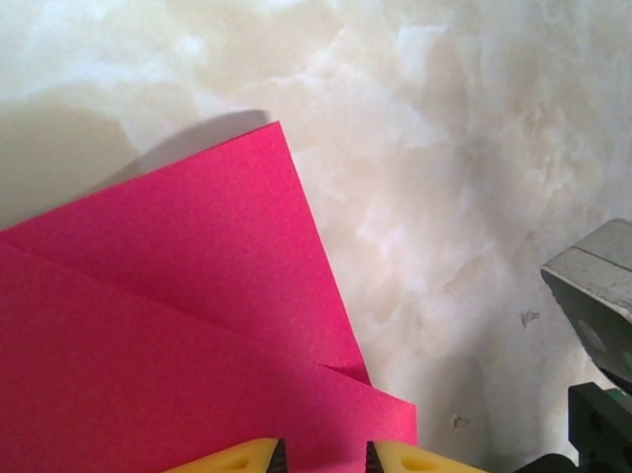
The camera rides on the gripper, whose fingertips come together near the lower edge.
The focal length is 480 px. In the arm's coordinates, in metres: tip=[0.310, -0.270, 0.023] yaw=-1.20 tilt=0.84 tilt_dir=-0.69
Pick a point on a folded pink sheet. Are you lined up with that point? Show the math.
Folded pink sheet: pixel (161, 321)
Where the gripper would land if it went straight down: (309, 454)
Offset right in the image ≈ -0.030 m
Offset up in the image ≈ 0.030 m
Image right, in the arm's axes = (cos(yaw), sin(yaw)) = (cos(-1.20), sin(-1.20)) = (0.362, -0.932)
Image up, in the arm's axes = (-sin(yaw), cos(yaw)) = (0.932, 0.362)
Move = offset right · image right + offset up · image up = -0.030 · (0.362, -0.932) + 0.030 · (0.932, 0.362) = (0.017, 0.039) m
Target = tip + move = (0.310, -0.270) + (0.017, 0.039) = (0.327, -0.231) m
Distance to move = √(0.017² + 0.039²) = 0.043 m
Lined up (within 0.02 m)? 0.043 ≥ 0.02, so no
